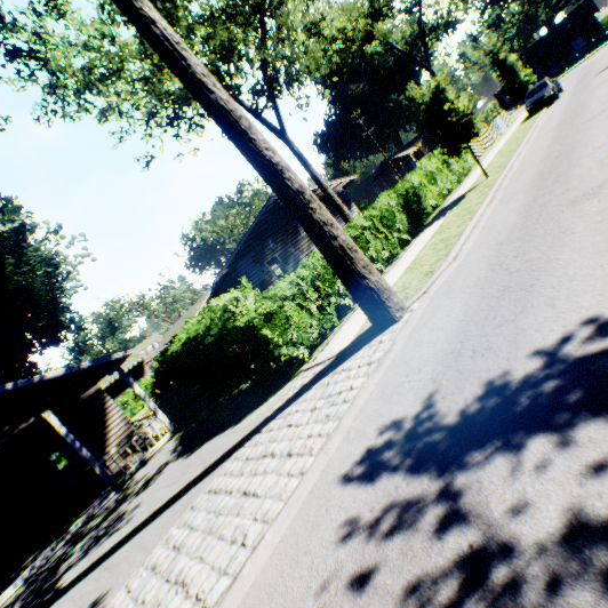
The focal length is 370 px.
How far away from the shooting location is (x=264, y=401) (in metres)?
10.1

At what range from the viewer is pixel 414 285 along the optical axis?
9220 mm

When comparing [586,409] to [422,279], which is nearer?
[586,409]

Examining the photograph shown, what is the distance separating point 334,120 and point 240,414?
237ft

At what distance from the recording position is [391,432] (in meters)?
4.70

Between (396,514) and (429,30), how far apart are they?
36.9 m

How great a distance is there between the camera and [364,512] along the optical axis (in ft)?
12.7

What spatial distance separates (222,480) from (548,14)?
9250cm

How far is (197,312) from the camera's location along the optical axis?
172ft

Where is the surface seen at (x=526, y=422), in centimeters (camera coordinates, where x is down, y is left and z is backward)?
(109, -207, -333)

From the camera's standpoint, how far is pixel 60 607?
7.74m

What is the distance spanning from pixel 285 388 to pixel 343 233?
14.5 ft

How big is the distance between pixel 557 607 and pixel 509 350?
9.12 feet

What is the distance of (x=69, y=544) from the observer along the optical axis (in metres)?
11.6

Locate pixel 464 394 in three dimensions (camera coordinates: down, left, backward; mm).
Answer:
(1071, -1912, -4285)

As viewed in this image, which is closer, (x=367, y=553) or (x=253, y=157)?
(x=367, y=553)

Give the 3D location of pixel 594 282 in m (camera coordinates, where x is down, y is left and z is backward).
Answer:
(-0.26, -3.60, -4.31)

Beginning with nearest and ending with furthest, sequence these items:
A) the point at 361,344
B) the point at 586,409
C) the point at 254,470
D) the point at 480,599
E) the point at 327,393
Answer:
the point at 480,599 < the point at 586,409 < the point at 254,470 < the point at 327,393 < the point at 361,344

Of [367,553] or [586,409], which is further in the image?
[367,553]

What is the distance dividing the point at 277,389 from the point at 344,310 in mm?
3299

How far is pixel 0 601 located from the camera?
36.0ft

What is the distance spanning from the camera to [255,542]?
15.7 ft

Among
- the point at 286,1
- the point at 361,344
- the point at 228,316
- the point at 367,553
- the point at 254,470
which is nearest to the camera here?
the point at 367,553
